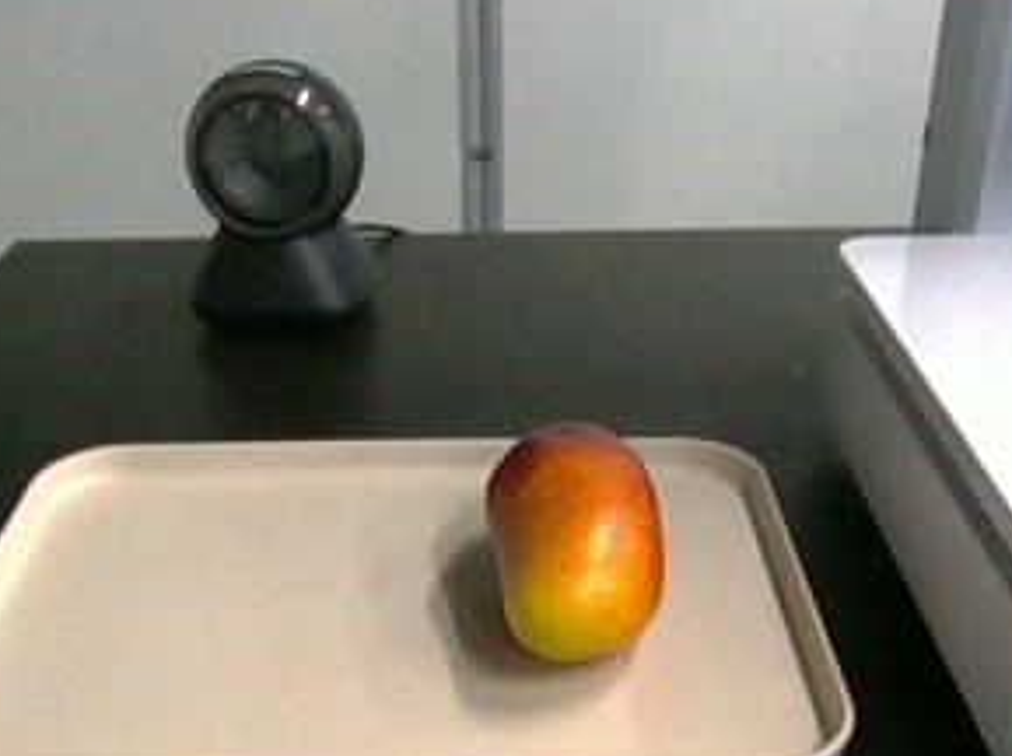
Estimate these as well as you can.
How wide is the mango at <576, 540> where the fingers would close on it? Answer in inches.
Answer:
2.2 inches.
